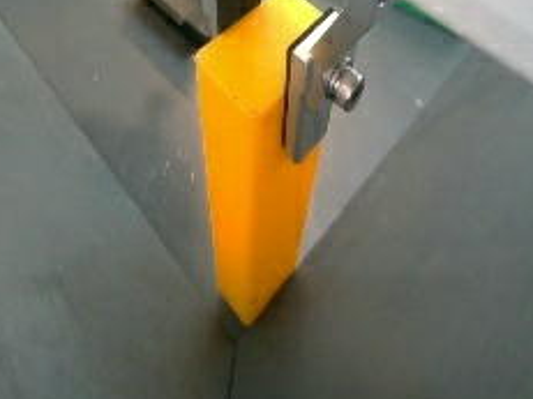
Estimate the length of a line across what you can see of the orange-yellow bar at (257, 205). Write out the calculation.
Real span: about 15.0 cm
Edges: (257, 8), (257, 314)
Apparent span = 314 - 8 = 306 px
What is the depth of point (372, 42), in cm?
38.8
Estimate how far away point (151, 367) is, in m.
0.183
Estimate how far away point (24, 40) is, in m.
0.404
